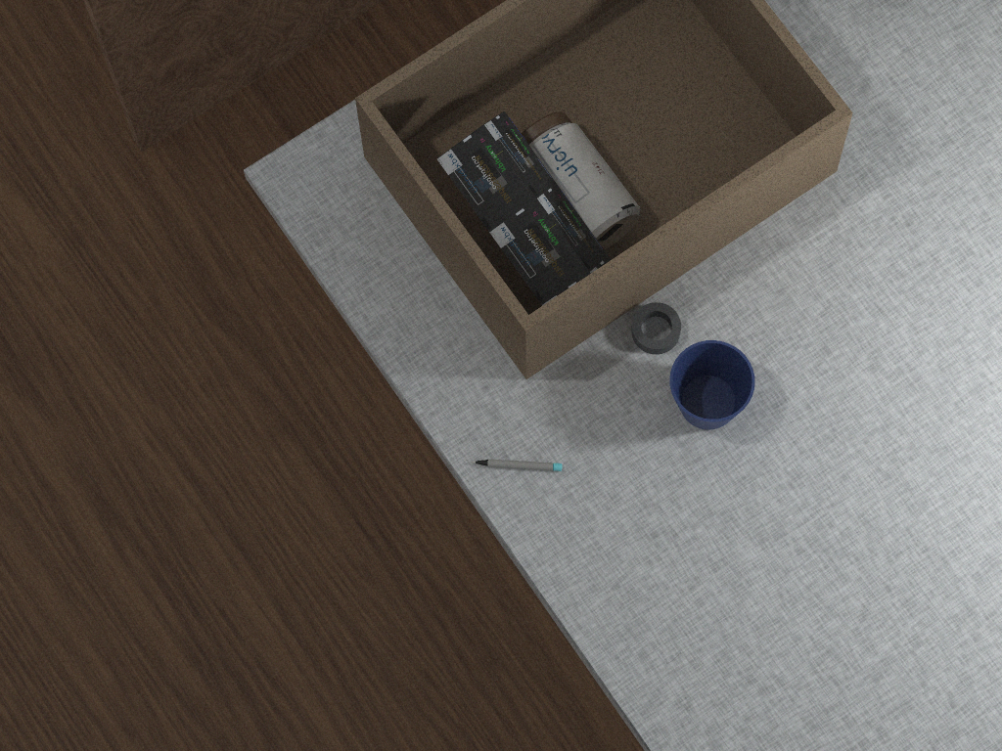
What's the 3D distance the pen seen at (520, 464) to the box seen at (523, 208)? No need to be exact.
=> Estimated: 0.3 m.
What's the 3D distance the cup seen at (711, 383) to the spot at (219, 670)? No need to be exact.
=> Estimated: 0.9 m.
What's the 3D distance the spot at (548, 96) to the spot at (221, 651)? No need to be exact.
=> Estimated: 0.9 m.
What's the 3D distance the spot at (703, 37) to the spot at (789, 574)? No need to be exact.
=> Estimated: 0.6 m.
